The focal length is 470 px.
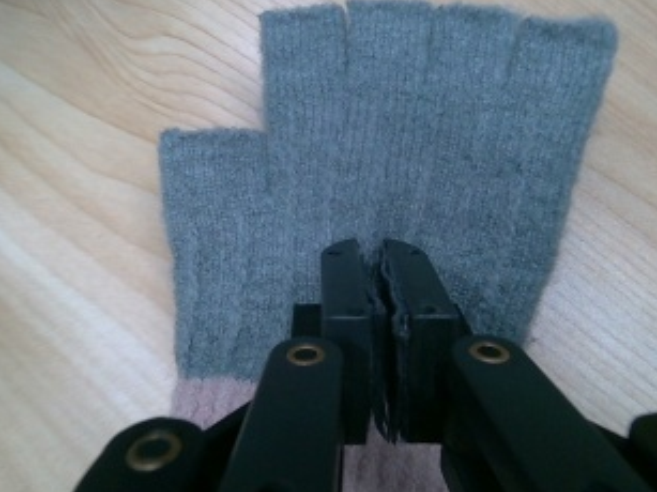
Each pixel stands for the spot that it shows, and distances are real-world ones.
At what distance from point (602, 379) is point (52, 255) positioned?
167mm

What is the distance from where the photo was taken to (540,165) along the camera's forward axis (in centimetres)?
10.7

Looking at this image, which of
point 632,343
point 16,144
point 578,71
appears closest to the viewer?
point 578,71

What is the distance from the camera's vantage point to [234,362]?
0.114 meters

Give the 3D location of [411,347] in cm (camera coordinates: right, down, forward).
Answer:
(1.4, 1.7, 7.5)

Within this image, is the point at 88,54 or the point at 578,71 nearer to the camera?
the point at 578,71

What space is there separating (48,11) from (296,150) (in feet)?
0.417

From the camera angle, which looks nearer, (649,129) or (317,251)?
(317,251)

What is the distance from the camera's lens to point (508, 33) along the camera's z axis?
0.104 metres

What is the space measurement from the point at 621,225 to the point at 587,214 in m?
0.011

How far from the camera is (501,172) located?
108mm

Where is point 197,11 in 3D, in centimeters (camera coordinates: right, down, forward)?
(-4.7, -8.5, 16.7)

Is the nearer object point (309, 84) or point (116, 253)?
point (309, 84)

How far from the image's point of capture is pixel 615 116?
0.493 ft

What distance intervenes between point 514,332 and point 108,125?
0.464 feet

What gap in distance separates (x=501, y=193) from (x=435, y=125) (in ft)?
0.073

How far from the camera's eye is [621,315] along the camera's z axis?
13.4 cm

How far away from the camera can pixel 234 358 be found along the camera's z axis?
11.4 centimetres

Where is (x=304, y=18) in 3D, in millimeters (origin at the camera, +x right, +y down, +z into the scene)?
(-6, -54, 110)

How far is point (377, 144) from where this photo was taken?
11.2 centimetres

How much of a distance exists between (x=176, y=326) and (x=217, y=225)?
0.093ft

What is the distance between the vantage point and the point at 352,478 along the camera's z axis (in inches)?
4.94

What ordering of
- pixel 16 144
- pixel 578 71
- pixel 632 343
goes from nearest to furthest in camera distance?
pixel 578 71, pixel 632 343, pixel 16 144
